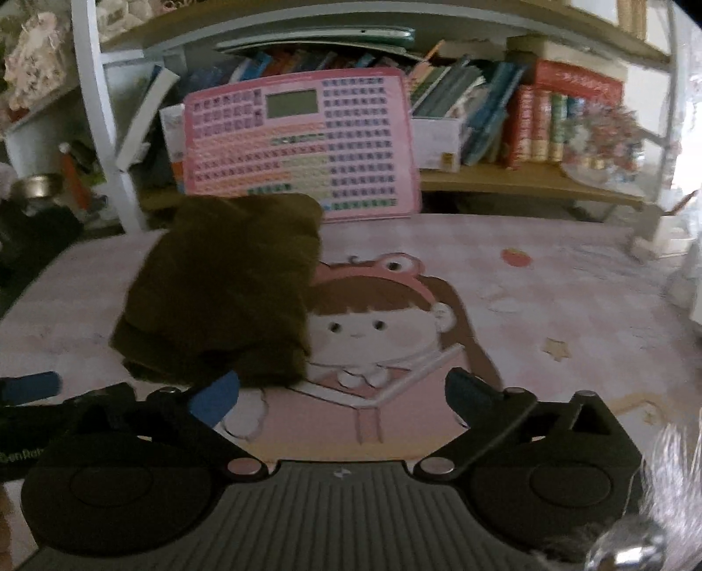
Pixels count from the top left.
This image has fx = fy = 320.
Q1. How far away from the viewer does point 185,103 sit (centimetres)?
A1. Approximately 37 cm.

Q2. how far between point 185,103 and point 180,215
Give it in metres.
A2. Approximately 0.20 m.

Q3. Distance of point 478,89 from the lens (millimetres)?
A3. Approximately 390 mm.

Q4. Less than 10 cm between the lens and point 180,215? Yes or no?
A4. No.

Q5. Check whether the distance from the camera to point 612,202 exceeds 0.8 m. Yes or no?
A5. No.

